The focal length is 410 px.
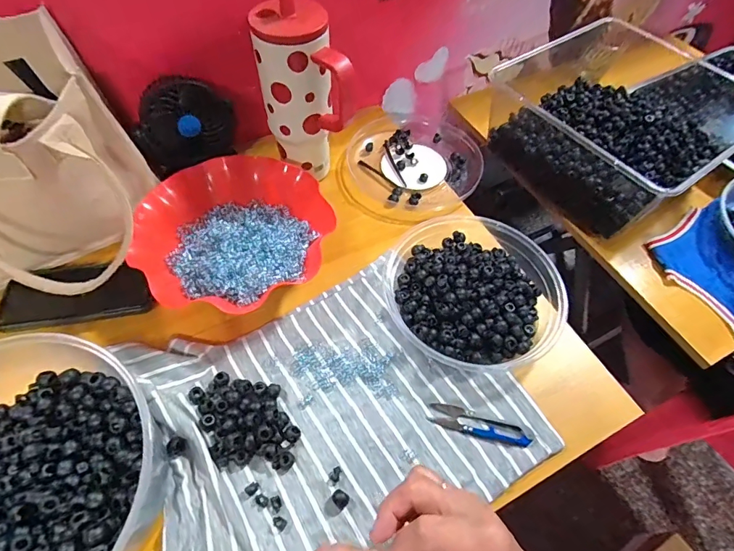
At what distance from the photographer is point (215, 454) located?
1.287ft

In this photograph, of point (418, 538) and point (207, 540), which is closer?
point (418, 538)

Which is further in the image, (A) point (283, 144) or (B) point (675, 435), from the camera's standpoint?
(B) point (675, 435)

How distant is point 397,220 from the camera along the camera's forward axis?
57.6 centimetres

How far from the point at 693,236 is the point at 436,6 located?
1.693ft

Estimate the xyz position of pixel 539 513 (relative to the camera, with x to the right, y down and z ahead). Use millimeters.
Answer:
(373, 515, 893)

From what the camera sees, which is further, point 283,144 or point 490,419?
point 283,144

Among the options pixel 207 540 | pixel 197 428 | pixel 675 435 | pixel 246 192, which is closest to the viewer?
pixel 207 540

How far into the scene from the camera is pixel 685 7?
95.0 centimetres

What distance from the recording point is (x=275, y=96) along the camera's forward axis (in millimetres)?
486

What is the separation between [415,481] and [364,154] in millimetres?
486

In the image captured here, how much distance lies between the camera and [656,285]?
0.58 meters

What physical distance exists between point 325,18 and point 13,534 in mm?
547

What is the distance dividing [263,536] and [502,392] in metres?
0.27

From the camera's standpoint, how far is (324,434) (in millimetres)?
410

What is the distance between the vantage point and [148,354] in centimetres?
43.7

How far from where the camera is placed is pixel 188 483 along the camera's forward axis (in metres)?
0.38

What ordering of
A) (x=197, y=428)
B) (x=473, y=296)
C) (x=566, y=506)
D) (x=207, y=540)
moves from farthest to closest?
(x=566, y=506), (x=473, y=296), (x=197, y=428), (x=207, y=540)

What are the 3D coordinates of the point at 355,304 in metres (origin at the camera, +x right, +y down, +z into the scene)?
(-0.013, 0.035, 0.494)

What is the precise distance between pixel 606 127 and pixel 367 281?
0.43 m

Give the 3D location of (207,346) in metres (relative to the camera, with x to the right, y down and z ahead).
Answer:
(-0.175, 0.078, 0.452)

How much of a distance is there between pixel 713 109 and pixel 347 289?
807 mm

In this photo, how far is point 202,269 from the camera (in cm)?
45.6
